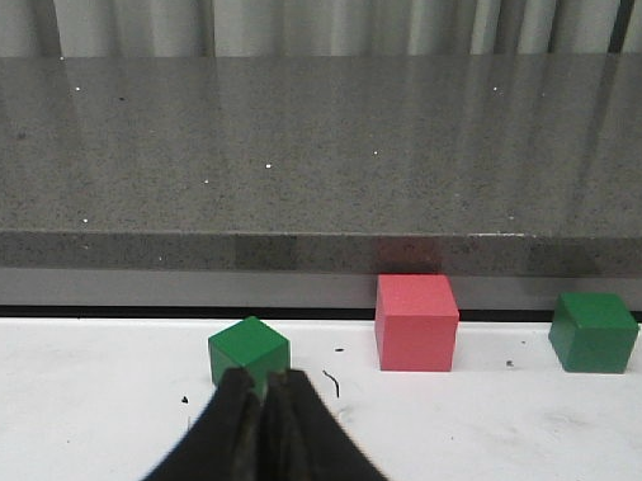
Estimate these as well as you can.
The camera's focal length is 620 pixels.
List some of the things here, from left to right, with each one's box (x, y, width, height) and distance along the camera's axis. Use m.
green cube: [208, 316, 83, 80], 0.490 m
red block: [376, 274, 83, 98], 0.499 m
green cube: [549, 293, 90, 80], 0.502 m

